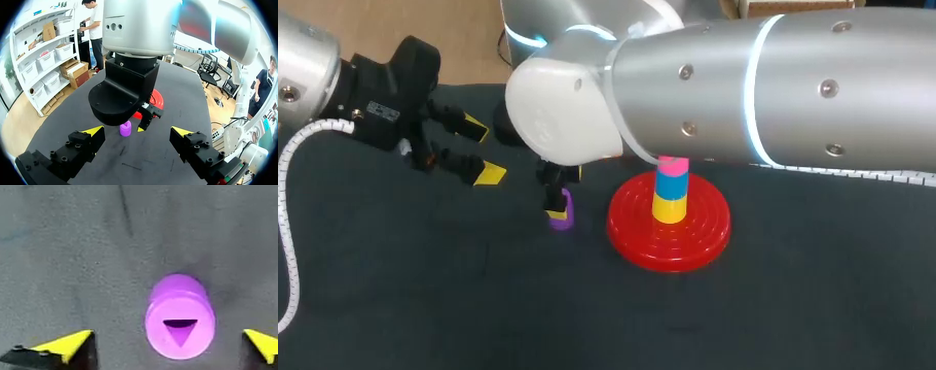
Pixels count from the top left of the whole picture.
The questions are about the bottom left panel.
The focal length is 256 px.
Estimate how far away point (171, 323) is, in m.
0.107
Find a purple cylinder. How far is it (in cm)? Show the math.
Position in the image: (181, 315)
Edge pixels: (146, 317), (214, 317)
Apparent size = 214 - 146 = 68 px
True size ~ 2.9 cm
Depth = focal length * true size / apparent size = 256 * 2.9 / 68 = 10.9 cm
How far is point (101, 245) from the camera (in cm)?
15.5
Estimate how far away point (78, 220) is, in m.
0.155
